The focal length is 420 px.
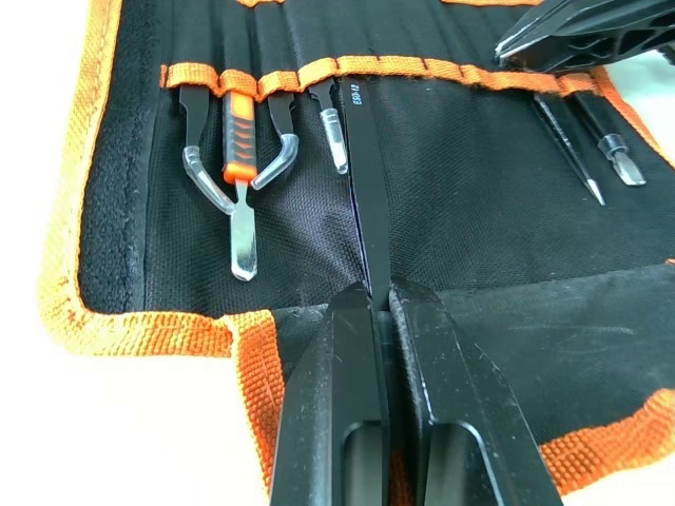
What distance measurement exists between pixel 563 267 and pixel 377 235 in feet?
0.207

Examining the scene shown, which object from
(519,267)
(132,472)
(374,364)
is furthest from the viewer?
(519,267)

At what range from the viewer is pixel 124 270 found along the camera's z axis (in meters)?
0.097

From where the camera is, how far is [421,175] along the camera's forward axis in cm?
11.6

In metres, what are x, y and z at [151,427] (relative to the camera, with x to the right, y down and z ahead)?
(-0.039, 0.038, 0.088)

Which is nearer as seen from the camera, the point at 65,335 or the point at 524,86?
the point at 65,335

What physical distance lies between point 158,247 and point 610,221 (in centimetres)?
13.6

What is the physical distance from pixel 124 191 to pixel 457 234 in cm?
8.8

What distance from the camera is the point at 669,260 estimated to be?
0.126 m

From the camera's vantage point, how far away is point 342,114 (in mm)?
136

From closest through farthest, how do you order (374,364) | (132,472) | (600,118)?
(374,364), (132,472), (600,118)

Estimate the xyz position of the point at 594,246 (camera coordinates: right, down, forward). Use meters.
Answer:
(0.080, -0.001, 0.128)

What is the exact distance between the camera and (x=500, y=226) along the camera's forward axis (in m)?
0.128

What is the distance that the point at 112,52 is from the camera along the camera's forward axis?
12.9 centimetres

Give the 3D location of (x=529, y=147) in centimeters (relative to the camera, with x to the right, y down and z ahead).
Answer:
(7.0, -3.7, 14.8)

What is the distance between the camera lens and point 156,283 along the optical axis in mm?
96

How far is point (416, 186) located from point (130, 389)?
3.38 inches

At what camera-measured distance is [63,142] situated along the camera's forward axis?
0.111m

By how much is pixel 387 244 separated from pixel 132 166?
7.1 centimetres

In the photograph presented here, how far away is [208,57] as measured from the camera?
0.139 metres

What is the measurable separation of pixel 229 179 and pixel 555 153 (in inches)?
4.54

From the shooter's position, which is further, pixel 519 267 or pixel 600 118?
pixel 600 118

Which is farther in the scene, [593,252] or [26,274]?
[593,252]
